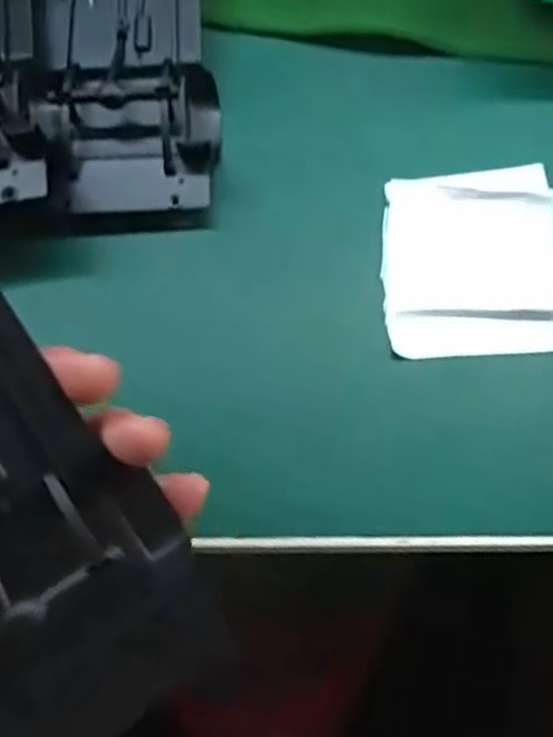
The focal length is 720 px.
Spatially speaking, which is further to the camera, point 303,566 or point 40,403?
point 303,566

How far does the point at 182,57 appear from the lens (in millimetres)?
303

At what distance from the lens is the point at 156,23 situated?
30.9 cm

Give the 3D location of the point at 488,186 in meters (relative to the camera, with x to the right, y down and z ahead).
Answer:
(0.090, -0.077, 0.297)

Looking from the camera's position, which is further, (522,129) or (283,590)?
(283,590)

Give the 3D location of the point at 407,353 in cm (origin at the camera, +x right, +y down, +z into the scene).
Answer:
(5.1, -0.6, 27.9)

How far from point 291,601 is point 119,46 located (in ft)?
1.619

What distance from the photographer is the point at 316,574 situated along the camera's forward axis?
25.98 inches

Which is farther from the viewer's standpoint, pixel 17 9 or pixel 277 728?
pixel 277 728

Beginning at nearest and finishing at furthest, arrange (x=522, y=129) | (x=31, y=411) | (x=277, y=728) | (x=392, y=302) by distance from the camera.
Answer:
(x=31, y=411), (x=392, y=302), (x=522, y=129), (x=277, y=728)

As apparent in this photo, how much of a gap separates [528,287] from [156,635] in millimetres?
188

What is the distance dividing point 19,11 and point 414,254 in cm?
19.5

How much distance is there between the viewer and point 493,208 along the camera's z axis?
29.5 cm

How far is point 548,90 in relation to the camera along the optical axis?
31.5 centimetres

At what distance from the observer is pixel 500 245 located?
0.291 meters

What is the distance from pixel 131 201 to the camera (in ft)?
0.966

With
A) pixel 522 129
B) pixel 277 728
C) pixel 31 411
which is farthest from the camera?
pixel 277 728

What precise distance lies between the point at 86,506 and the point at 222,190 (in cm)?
16.2

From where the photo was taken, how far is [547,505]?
30.1 centimetres

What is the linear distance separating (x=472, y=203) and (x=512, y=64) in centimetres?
7.7

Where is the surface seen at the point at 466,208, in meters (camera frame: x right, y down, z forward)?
(0.080, -0.067, 0.296)

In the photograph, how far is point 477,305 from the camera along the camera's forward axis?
282 millimetres

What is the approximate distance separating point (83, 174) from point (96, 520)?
0.159 metres
